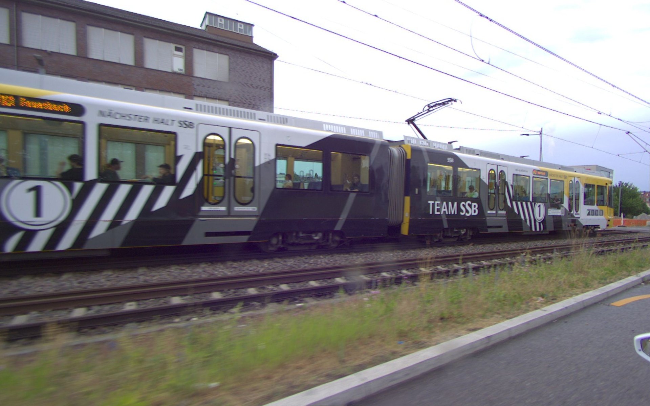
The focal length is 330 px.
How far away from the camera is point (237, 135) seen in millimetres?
8257

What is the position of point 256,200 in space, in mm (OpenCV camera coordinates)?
(-1814, -127, 8497)

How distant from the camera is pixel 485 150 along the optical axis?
14.2 m

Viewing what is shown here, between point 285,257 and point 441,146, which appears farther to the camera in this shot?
point 441,146

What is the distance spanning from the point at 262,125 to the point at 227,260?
11.3 feet

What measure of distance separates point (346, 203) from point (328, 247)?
4.76 ft

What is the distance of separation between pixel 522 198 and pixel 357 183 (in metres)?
9.29

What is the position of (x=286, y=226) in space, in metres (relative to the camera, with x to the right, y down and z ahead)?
(-1.11, 0.56, 9.03)

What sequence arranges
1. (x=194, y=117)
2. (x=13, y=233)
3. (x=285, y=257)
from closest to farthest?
(x=13, y=233)
(x=194, y=117)
(x=285, y=257)

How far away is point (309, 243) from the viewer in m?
11.6

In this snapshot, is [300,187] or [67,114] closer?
[67,114]

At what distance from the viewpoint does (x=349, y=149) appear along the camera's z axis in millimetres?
10056

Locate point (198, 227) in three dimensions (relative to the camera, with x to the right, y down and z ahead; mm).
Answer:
(-3013, 487, 7816)

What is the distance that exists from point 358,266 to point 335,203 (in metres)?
2.47

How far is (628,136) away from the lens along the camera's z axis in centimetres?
2508

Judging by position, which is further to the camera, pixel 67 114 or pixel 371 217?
pixel 371 217

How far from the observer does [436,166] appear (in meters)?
15.3

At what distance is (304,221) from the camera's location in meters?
9.28

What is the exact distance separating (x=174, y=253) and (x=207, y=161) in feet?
9.99

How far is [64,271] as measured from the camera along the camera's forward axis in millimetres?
6935

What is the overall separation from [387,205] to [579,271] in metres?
5.54

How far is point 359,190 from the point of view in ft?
33.2

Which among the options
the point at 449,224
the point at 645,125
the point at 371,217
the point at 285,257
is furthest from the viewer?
the point at 645,125
